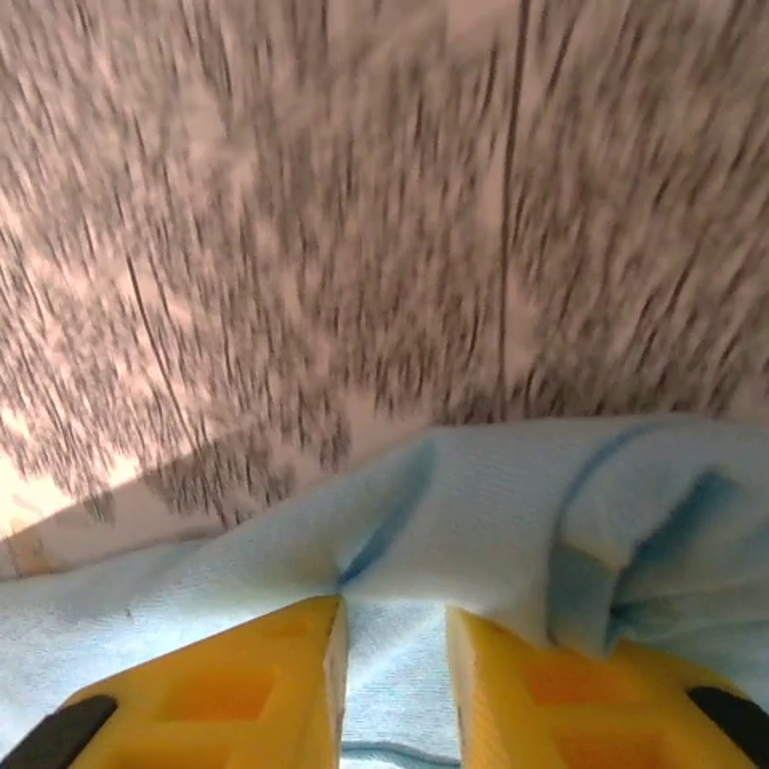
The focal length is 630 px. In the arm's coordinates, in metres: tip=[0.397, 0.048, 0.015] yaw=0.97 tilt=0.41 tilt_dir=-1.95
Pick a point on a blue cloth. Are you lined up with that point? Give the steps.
Blue cloth: at (734, 548)
Spot straight below the gripper: (400, 622)
Offset right in the image ≈ 0.039 m
Offset up in the image ≈ 0.028 m
Image right, in the arm's axes = (cos(yaw), sin(yaw)) = (cos(0.97), sin(0.97)) = (0.565, 0.825)
Image up, in the arm's axes = (-sin(yaw), cos(yaw)) = (-0.825, 0.565)
Move = offset right * image right + offset up * image up = 0.039 * (0.565, 0.825) + 0.028 * (-0.825, 0.565) = (-0.001, 0.048) m
Target = tip + move = (0.397, 0.048) + (-0.001, 0.048) = (0.396, 0.096) m
Distance to move = sqrt((-0.001)^2 + 0.048^2) = 0.048 m
Lined up (within 0.02 m)? 0.048 >= 0.02, so no
